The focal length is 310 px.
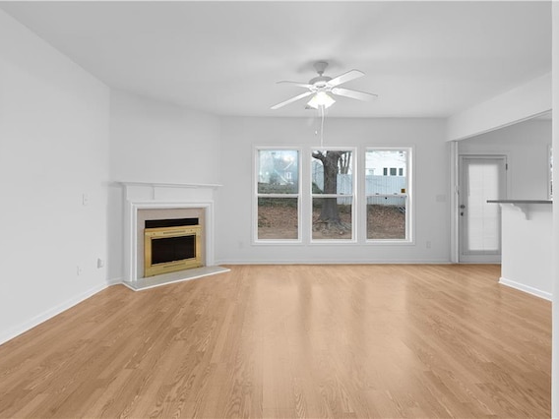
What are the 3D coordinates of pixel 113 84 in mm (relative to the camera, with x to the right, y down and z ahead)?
(-2148, -1624, 3926)

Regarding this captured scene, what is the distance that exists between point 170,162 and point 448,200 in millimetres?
4903

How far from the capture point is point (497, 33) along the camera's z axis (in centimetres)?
279

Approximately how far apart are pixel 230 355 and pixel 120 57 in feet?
10.2

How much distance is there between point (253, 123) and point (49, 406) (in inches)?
187

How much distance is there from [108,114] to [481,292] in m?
5.31

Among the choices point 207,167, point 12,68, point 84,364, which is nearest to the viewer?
point 84,364

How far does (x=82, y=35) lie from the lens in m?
2.77

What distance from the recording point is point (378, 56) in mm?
3198

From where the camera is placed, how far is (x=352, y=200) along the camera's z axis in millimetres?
5747

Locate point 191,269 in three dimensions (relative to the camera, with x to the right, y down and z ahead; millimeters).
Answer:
(-1412, 967, 4879)

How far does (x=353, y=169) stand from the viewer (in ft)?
18.8

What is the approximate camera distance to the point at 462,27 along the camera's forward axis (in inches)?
106

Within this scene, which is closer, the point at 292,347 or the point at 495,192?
the point at 292,347

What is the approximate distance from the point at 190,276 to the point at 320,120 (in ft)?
11.5

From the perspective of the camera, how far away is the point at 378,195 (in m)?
5.77

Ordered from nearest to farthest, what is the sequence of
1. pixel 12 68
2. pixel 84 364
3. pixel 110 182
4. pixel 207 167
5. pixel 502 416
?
pixel 502 416 → pixel 84 364 → pixel 12 68 → pixel 110 182 → pixel 207 167

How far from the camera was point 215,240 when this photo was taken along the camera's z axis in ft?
17.9

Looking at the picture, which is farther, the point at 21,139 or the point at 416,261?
the point at 416,261

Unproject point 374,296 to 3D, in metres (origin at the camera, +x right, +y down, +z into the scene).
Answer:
(1.11, 1.02, 3.61)

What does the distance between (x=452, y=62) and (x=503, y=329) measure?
108 inches

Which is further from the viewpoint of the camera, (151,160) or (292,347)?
(151,160)

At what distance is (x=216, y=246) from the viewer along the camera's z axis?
5.44 metres
